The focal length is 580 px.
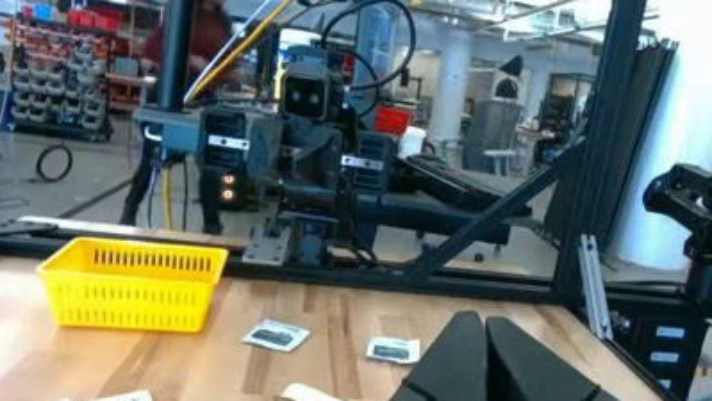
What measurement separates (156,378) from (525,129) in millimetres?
3192

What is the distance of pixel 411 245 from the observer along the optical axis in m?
0.876

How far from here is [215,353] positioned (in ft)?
1.716

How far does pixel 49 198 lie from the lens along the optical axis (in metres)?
3.023

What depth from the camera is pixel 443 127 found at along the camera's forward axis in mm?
3410

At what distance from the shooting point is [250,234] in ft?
2.536

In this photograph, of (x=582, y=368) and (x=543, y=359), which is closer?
(x=543, y=359)

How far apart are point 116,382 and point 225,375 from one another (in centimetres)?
8.0

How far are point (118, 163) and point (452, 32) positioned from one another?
7.108 ft

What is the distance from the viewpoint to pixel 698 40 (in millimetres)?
2991

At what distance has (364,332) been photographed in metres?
0.589

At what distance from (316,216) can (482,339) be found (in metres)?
0.641

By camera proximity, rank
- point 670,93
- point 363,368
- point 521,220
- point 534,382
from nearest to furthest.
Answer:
1. point 534,382
2. point 363,368
3. point 521,220
4. point 670,93

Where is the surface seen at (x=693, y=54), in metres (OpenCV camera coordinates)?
(1.861, -0.817, 3.014)

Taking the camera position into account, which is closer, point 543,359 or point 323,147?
point 543,359

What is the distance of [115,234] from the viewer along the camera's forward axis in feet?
2.462

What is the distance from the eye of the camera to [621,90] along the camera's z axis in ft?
2.356

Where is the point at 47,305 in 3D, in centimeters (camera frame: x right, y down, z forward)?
(-28.5, 9.9, 57.4)

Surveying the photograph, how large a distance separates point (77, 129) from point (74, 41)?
0.531 metres

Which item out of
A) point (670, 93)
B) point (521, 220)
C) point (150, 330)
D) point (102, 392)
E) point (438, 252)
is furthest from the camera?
point (670, 93)

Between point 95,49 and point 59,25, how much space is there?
21.8cm

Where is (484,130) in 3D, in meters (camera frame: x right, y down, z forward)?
(0.729, -0.392, 3.226)
